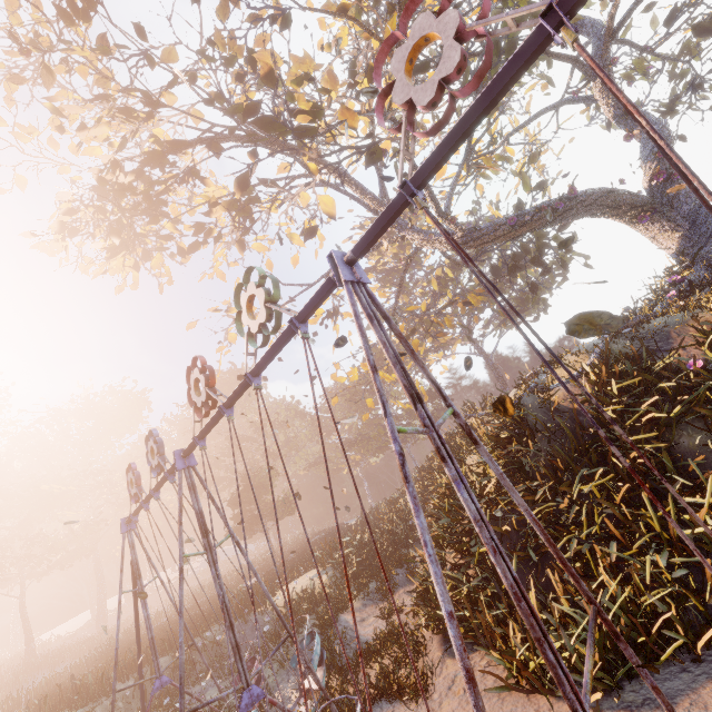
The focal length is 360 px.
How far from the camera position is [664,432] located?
760 centimetres

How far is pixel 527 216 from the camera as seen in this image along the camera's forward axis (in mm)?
13125

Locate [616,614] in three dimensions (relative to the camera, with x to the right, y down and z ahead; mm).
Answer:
(4176, 4141, 5699)

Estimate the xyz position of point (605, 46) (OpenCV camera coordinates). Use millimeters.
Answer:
(10485, -13007, 14945)

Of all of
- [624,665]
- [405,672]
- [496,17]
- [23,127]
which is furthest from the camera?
[23,127]

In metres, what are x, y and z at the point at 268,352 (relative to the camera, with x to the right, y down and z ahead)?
(-1.22, -0.05, 4.96)

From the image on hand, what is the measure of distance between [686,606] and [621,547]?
1277 millimetres

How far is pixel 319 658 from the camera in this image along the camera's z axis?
8.77 meters

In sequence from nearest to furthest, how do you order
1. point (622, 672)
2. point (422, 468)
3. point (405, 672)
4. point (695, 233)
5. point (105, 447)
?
point (622, 672), point (405, 672), point (695, 233), point (422, 468), point (105, 447)

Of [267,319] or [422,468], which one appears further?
[422,468]

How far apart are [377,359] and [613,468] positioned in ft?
119

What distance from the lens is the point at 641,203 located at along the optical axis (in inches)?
542

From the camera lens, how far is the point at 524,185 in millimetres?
17734

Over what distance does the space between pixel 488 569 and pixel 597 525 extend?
3.13 m

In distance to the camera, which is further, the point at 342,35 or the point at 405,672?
the point at 342,35

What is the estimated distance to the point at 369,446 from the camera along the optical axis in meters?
48.6

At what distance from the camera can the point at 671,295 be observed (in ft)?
37.3

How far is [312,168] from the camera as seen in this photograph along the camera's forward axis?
14.4 metres

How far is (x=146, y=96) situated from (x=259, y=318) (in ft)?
47.8

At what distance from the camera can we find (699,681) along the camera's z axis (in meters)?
4.60

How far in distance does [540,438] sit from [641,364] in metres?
3.19

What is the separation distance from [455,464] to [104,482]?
62.8 m

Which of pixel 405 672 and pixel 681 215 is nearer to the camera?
pixel 405 672
